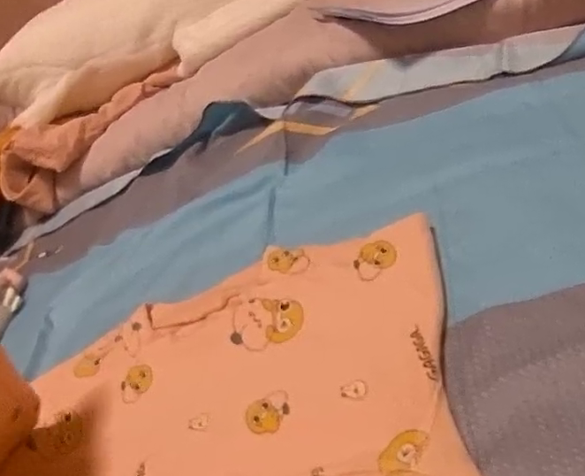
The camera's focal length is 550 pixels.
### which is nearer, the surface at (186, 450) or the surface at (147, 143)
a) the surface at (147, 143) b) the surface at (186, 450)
b

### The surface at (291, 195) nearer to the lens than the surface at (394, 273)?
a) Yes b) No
b

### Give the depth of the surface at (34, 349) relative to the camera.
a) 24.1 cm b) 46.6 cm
b

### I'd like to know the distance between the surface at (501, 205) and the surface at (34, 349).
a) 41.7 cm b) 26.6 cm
a

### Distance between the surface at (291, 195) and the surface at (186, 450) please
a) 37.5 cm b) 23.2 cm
b

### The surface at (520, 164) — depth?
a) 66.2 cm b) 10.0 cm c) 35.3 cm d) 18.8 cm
c

